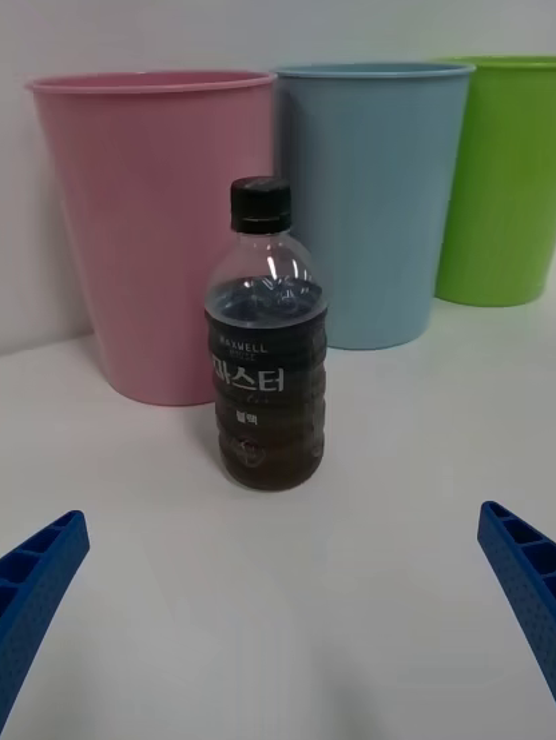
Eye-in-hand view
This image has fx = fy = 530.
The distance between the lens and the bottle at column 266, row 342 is 270 mm.
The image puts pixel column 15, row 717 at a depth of 218 mm.
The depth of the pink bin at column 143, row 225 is 332 mm.
